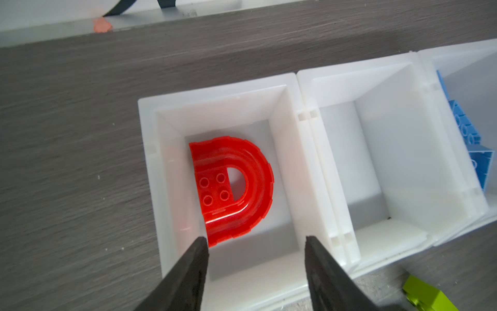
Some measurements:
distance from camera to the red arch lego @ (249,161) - 0.185 meters
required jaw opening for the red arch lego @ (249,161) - 0.076 meters
